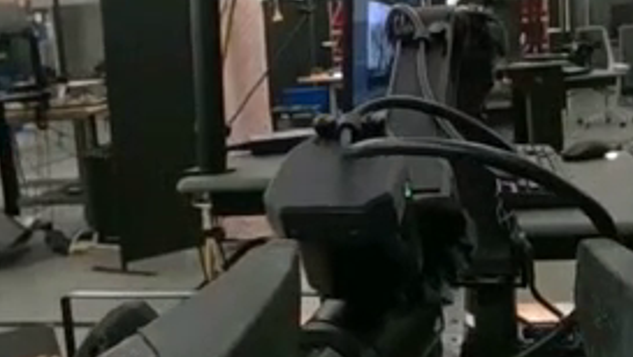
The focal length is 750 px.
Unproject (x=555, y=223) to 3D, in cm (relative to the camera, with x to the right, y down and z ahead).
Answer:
(35.5, 6.7, 109.4)

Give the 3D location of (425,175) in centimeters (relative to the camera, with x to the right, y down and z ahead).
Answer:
(5.9, -0.2, 39.8)

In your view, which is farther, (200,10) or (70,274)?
(70,274)

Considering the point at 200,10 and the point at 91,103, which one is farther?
the point at 91,103

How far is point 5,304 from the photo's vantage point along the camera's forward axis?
144.18 inches

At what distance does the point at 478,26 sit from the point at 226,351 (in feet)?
1.76

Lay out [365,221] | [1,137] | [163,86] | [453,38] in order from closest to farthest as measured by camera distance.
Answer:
[365,221], [453,38], [163,86], [1,137]

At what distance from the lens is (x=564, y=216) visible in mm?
1121

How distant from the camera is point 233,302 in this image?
85mm

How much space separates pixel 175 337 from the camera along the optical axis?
0.08m

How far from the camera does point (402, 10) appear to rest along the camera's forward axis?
54.3 cm

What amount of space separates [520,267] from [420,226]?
18.02 inches

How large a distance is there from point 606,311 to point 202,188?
1149 mm

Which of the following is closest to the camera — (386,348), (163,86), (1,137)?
(386,348)

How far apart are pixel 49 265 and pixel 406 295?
4136mm

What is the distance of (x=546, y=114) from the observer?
359.2cm

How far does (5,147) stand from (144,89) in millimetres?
1491

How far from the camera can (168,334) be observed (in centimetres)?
7.5

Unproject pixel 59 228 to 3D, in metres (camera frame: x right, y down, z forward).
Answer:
(-1.562, 0.299, 4.743)

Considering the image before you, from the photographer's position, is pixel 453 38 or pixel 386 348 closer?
pixel 386 348

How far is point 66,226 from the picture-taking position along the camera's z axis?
485.1 centimetres

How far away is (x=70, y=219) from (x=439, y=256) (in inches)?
192.27

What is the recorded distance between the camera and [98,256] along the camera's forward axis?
14.052 feet
